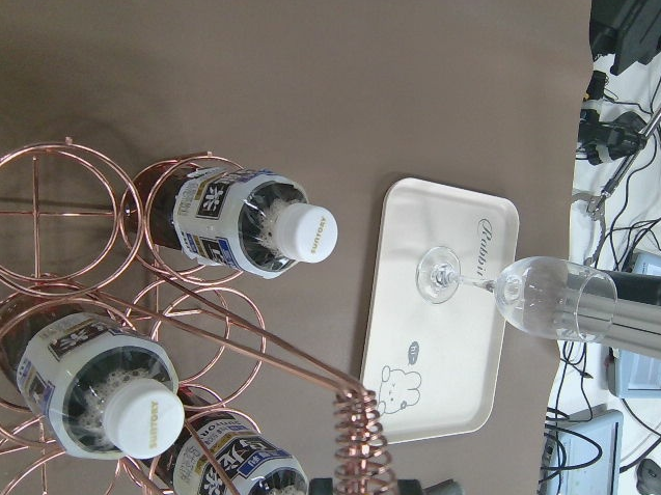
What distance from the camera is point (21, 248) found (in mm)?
367

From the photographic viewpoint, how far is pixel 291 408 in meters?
0.501

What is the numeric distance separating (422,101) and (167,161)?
0.979 ft

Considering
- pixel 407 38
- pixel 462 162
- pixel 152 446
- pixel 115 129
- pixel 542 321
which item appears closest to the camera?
pixel 152 446

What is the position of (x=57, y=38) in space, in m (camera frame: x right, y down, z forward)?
(-0.208, -0.159, 0.367)

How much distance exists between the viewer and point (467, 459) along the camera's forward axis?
2.120 ft

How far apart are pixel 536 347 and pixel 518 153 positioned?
28.1 centimetres

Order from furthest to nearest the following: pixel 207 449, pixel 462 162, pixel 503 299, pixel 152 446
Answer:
pixel 462 162 > pixel 503 299 > pixel 207 449 > pixel 152 446

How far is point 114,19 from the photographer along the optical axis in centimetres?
38.6

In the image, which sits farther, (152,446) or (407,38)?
(407,38)

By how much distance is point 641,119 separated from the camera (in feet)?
3.060

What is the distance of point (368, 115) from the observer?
0.517 meters

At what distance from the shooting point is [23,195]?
1.198ft

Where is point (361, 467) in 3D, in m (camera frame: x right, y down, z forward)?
(0.013, 0.093, 0.203)

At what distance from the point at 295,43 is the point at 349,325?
294 millimetres

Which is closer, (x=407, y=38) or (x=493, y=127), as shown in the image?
(x=407, y=38)

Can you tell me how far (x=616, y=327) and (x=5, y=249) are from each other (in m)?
0.670

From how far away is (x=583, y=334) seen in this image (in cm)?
42.0

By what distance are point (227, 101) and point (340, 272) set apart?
0.206m

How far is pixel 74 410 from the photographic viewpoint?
238 mm

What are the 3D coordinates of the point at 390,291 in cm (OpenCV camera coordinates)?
(6.9, 5.0, 55.2)

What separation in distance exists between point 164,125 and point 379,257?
0.257 meters

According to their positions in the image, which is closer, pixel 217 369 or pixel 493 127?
pixel 217 369
